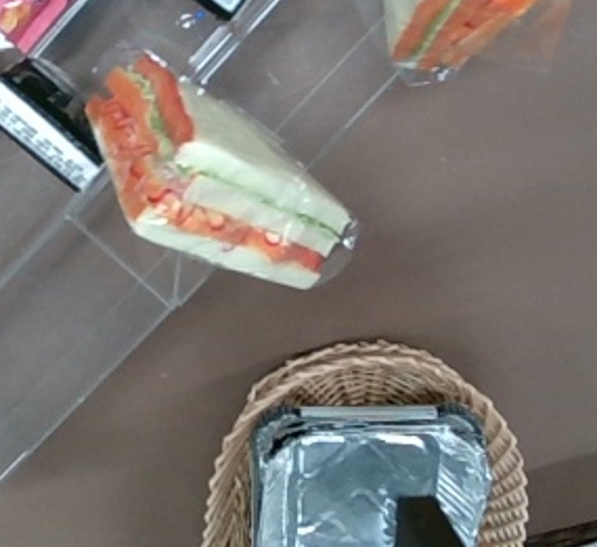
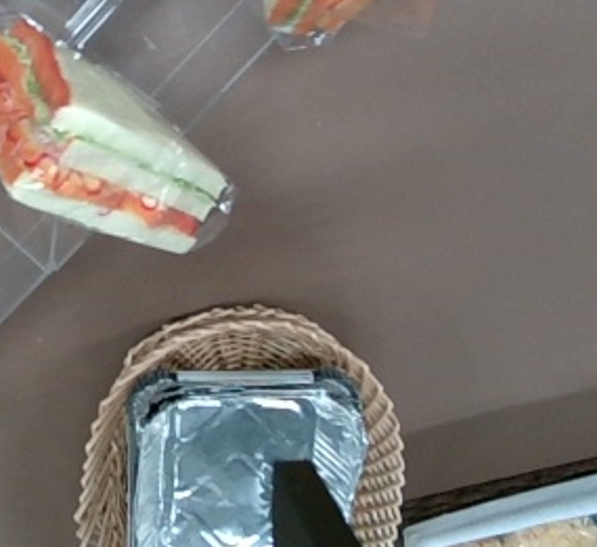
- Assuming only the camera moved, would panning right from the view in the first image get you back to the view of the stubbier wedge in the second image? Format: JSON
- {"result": "yes"}
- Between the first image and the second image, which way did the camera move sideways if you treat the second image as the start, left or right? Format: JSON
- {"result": "left"}
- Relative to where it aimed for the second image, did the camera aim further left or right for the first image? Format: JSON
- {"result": "left"}
